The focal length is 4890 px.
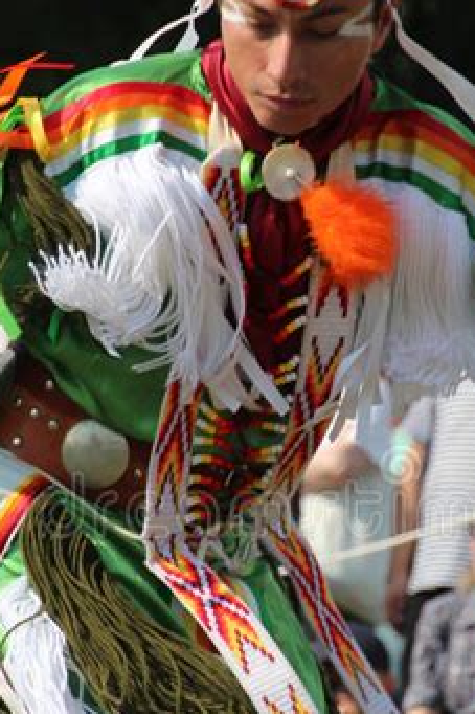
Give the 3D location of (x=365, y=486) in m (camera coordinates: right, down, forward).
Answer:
(0.37, 0.38, 14.32)

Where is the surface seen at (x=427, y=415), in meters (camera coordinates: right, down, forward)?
(0.59, 0.18, 15.24)

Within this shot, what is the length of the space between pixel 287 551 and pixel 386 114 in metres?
0.74

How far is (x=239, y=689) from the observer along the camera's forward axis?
6.86m

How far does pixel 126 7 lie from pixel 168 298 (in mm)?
26341

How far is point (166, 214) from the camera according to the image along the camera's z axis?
6939 millimetres

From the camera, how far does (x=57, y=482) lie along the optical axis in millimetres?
7228

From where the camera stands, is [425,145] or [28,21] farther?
[28,21]

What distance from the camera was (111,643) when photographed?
6.80 meters

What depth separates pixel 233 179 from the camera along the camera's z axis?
712 cm

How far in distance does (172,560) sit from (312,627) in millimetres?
588

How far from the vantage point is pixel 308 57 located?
696 cm

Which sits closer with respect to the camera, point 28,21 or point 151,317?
point 151,317

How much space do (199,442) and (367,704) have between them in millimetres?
596

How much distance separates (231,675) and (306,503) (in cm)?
775

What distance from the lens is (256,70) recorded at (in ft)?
23.0

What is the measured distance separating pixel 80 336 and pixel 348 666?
853mm

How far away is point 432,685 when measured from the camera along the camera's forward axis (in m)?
14.1

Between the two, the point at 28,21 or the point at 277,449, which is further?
the point at 28,21

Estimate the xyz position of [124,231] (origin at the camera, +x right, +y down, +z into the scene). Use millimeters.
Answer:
(-160, -177, 6920)

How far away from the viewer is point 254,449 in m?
7.38
